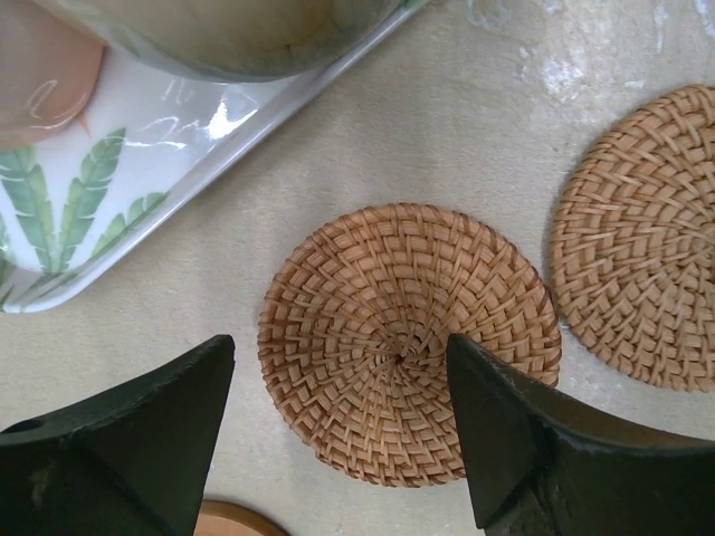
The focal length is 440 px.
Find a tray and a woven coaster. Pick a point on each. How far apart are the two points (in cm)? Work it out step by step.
Tray: pixel (67, 212), depth ~ 16.0 cm
Woven coaster: pixel (408, 335), depth ~ 15.3 cm
Gap in the image plane ~ 13.3 cm
Depth gap = 16.0 - 15.3 = 0.7 cm
Distance = sqrt(gap in the image plane**2 + depth gap**2) = sqrt(13.3**2 + 0.7**2) = 13.3 cm
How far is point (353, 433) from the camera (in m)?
0.165
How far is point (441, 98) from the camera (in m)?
0.140
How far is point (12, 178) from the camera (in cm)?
15.9
